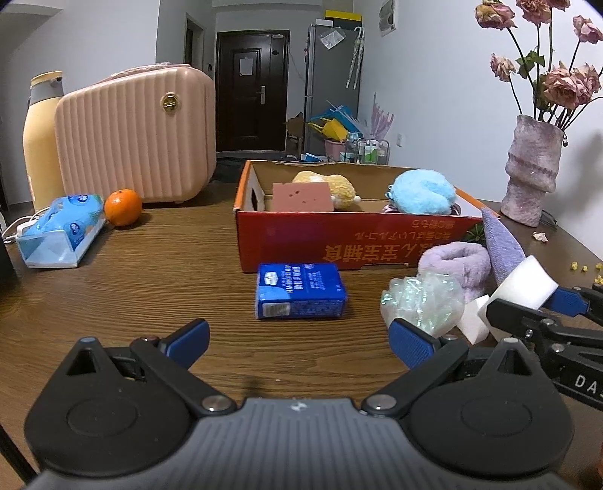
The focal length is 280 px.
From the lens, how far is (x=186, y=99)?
0.35 metres

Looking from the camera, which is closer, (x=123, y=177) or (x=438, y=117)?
(x=123, y=177)

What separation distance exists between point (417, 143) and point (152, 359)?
5.581 feet

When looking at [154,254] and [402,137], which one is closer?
[154,254]

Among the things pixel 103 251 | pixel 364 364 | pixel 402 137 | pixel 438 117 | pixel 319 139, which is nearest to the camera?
pixel 364 364

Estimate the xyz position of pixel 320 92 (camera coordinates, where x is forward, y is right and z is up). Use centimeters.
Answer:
(257.0, 21.2, 163.3)

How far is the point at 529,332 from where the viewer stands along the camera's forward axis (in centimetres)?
11.4

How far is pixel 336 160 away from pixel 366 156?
2.367 ft

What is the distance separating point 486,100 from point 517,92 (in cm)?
18.6

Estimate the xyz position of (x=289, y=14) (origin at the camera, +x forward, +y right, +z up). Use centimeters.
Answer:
(327.7, -17.4, 373.5)

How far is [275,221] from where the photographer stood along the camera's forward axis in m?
0.26

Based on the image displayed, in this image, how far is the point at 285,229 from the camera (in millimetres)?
270

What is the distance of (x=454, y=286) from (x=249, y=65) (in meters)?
4.77

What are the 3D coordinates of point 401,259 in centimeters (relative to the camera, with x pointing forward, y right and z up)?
(30.7, 11.6, -0.9)

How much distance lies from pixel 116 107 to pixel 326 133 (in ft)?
7.97

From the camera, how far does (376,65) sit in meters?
2.00

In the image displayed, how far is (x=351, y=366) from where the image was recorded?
0.20 meters

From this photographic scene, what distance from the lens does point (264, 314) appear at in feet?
0.75

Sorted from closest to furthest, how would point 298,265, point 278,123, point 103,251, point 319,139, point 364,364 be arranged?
point 364,364, point 298,265, point 103,251, point 319,139, point 278,123

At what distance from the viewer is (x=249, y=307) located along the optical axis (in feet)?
0.82

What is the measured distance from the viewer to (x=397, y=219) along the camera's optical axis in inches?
10.87

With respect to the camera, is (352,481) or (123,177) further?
(123,177)

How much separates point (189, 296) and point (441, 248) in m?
0.25
